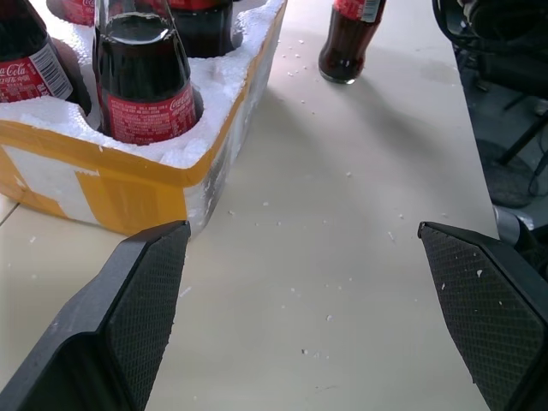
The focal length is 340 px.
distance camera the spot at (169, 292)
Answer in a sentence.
The spot at (169, 292) sits 8.5 cm from the camera.
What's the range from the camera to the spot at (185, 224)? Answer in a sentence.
The camera is separated from the spot at (185, 224) by 10.0 cm.
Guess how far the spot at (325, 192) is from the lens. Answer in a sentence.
Relative to the camera, the spot at (325, 192) sits at a depth of 29.6 cm.
